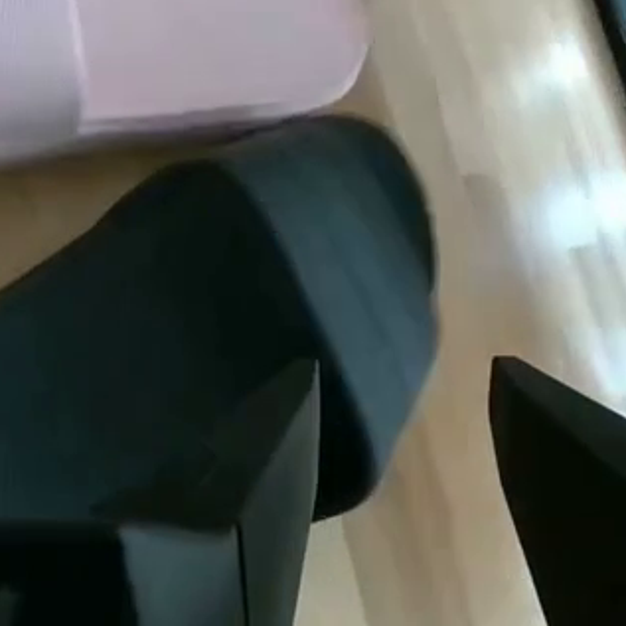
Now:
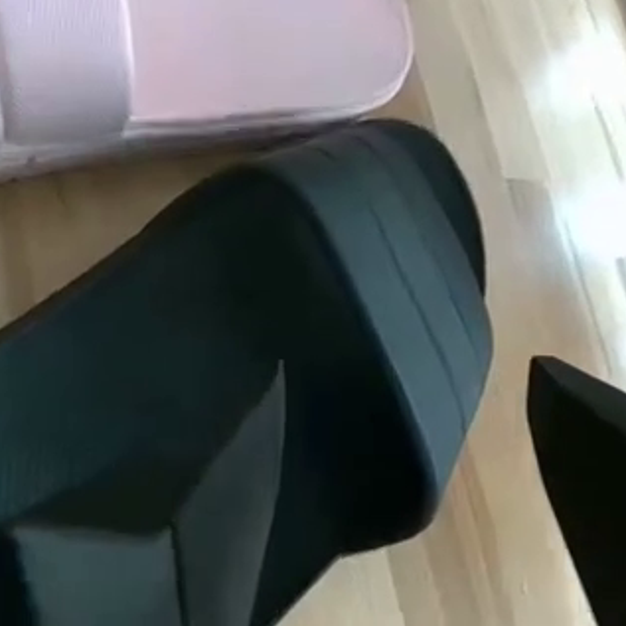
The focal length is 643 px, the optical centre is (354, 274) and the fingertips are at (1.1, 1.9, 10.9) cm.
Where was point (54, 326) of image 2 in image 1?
[11, 310]
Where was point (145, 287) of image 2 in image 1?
[98, 272]
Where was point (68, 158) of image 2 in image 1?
[24, 154]
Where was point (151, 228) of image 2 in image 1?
[106, 220]
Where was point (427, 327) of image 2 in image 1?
[373, 317]
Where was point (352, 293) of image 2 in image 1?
[299, 285]
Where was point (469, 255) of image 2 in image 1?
[415, 244]
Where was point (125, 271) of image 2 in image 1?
[79, 257]
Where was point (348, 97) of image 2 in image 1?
[303, 93]
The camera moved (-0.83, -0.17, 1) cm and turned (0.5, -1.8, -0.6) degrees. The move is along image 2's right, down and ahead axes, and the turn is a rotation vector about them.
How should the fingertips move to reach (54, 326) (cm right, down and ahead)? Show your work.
In image 1: (11, 310)
Lens distortion: small
Corrected for the turn = (11, 310) rotated by (-0.5, 1.8, 0.6) degrees = (36, 312)
Parallax in x = 36 - 54 = -18 px
Pixels from centre = 36 - 354 = -318 px
Depth = (focal length * move right - pixels from centre * move ahead) / parallax = (643 * (-0.83) - (-318) * 1) / (-18) = (-533.69 - (-318)) / (-18) = -215.69 / (-18) = 12.0 cm
Right of the camera = (x - centre x) * depth / focal length = (54 - 354) * 12.0 / 643 = -5.6 cm
Down from the camera = (y - centre y) * depth / focal length = (326 - 274) * 12.0 / 643 = 1.0 cm
Offset = (right, down, depth) - fingertips = (-5.6, 1.0, 12.0) - (1.1, 1.9, 10.9) = (-6.7, -0.9, 1.1) cm
Would the fingertips close on that exact spot? no
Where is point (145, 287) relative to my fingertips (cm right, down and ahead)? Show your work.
In image 1: (98, 272)
Lens distortion: small
Corrected for the turn = (98, 272) rotated by (-0.5, 1.8, 0.6) degrees = (121, 275)
Parallax in x = 121 - 145 = -24 px
Pixels from centre = 121 - 354 = -233 px
Depth = (focal length * move right - pixels from centre * move ahead) / parallax = (643 * (-0.83) - (-233) * 1) / (-24) = (-533.69 - (-233)) / (-24) = -300.69 / (-24) = 12.5 cm
Right of the camera = (x - centre x) * depth / focal length = (145 - 354) * 12.5 / 643 = -4.1 cm
Down from the camera = (y - centre y) * depth / focal length = (287 - 274) * 12.5 / 643 = 0.3 cm
Offset = (right, down, depth) - fingertips = (-4.1, 0.3, 12.5) - (1.1, 1.9, 10.9) = (-5.2, -1.6, 1.6) cm
Would the fingertips close on that exact spot? no
